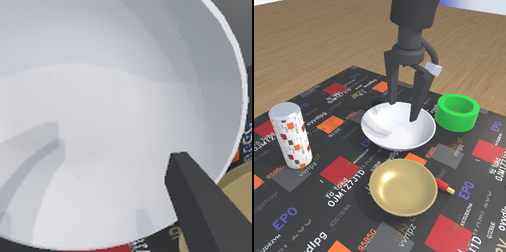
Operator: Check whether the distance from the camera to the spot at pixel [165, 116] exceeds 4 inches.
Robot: Yes
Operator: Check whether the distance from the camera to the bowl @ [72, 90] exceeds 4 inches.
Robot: Yes
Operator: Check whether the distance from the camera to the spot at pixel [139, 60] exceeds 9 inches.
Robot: No
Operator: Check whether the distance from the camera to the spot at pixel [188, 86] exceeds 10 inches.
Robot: No
